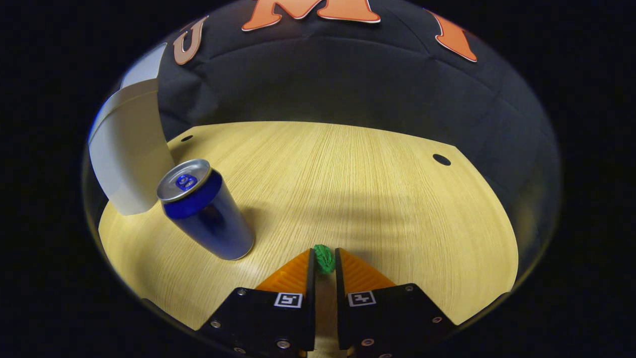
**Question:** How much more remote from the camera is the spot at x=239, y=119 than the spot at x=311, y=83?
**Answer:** 12.9cm.

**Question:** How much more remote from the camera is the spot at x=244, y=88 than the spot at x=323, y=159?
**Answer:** 7.6cm.

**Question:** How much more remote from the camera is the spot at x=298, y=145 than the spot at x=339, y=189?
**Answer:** 10.4cm.

